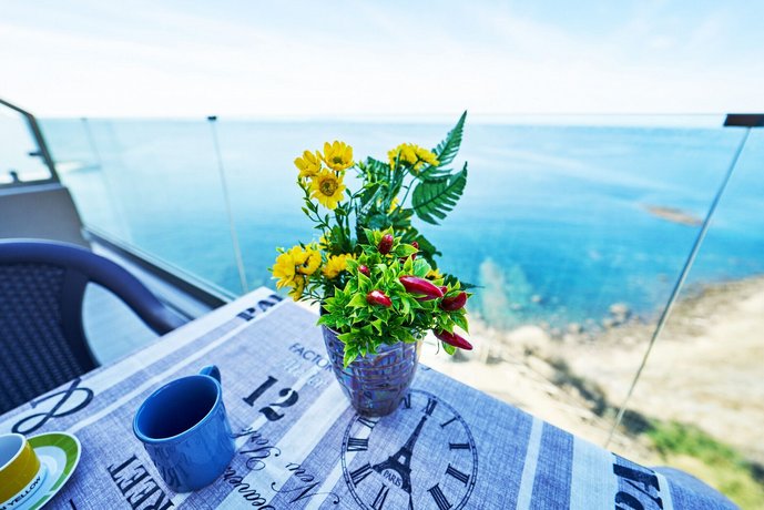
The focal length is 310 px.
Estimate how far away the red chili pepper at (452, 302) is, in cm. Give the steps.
Endpoints: (440, 306), (467, 297)
Real span ≈ 3.5 cm
Apparent span = sqrt((467 - 440)^2 + (306 - 297)^2) = 28 px
Distance = focal length * real span / apparent span = 310 * 3.5 / 28 = 38.8 cm
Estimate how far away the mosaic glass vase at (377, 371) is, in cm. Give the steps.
Endpoints: (324, 344), (420, 344)
Real span ≈ 14.6 cm
Apparent span = 420 - 324 = 96 px
Distance = focal length * real span / apparent span = 310 * 14.6 / 96 = 47.1 cm
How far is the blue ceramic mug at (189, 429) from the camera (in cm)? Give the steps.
Endpoints: (168, 382), (209, 484)
Real span ≈ 14.8 cm
Apparent span = sqrt((209 - 168)^2 + (484 - 382)^2) = 110 px
Distance = focal length * real span / apparent span = 310 * 14.8 / 110 = 41.7 cm
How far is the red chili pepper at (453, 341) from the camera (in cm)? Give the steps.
Endpoints: (433, 332), (472, 345)
Real span ≈ 5.2 cm
Apparent span = sqrt((472 - 433)^2 + (345 - 332)^2) = 41 px
Distance = focal length * real span / apparent span = 310 * 5.2 / 41 = 39.3 cm
